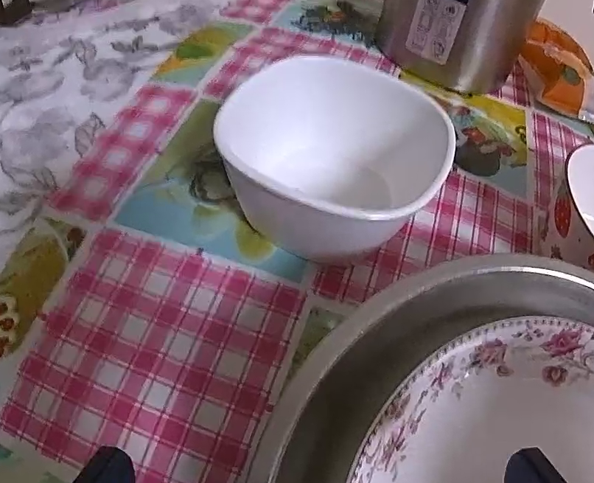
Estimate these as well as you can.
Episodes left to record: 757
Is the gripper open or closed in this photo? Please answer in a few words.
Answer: The gripper is open.
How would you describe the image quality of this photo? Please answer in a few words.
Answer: Slightly soft and grainy.
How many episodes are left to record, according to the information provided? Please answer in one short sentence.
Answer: There are 757 episodes left to record.
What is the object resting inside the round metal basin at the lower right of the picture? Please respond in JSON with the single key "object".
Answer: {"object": "floral plate"}
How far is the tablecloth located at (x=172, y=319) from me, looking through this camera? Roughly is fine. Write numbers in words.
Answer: Twenty-one centimetres
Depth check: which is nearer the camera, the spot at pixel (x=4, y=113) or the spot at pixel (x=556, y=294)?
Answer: The spot at pixel (x=556, y=294)
